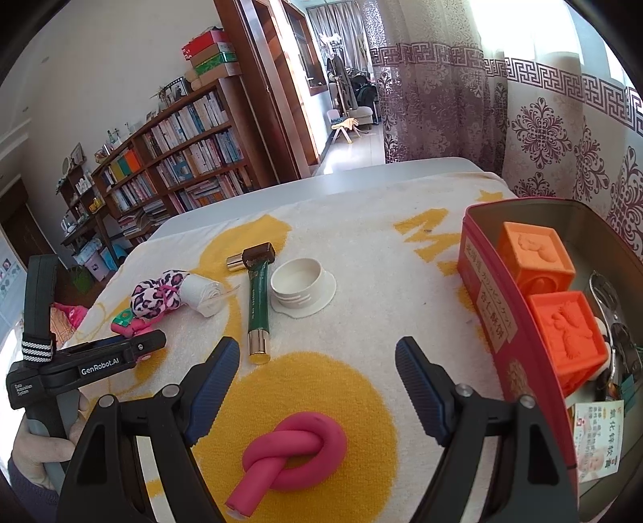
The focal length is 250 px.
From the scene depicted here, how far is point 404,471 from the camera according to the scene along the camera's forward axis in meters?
0.10

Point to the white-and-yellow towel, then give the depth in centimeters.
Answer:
[362,225], 29.6 centimeters

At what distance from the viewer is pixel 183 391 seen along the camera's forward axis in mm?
70

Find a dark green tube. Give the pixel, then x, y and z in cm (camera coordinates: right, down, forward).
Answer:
[257,306], at (-5.3, 2.8, 21.8)

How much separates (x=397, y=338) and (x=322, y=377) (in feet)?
0.20

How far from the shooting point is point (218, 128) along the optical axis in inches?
44.29

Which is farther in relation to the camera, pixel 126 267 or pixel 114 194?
pixel 114 194

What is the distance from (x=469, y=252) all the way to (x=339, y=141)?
11.599ft

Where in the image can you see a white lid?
(302, 286)

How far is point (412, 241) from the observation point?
0.819 ft

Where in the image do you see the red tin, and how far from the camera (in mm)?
[486, 306], 145 mm

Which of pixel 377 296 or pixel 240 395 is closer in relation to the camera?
pixel 240 395

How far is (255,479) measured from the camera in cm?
9.5

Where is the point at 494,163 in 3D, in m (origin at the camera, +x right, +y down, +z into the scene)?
(0.417, -0.260, 0.422)

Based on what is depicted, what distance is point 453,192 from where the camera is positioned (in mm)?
303

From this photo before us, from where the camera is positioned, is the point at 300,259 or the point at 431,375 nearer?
the point at 431,375

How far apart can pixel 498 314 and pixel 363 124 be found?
4.04m

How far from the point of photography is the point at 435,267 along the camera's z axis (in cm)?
21.4

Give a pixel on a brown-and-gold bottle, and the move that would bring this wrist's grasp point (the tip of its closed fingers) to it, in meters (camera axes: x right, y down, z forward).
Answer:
(253,258), offset (-0.075, -0.056, 0.153)

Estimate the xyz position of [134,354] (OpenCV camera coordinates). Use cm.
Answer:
(-16.1, 7.0, 16.6)

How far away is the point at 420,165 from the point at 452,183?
0.12 meters

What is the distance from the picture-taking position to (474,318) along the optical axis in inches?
6.43
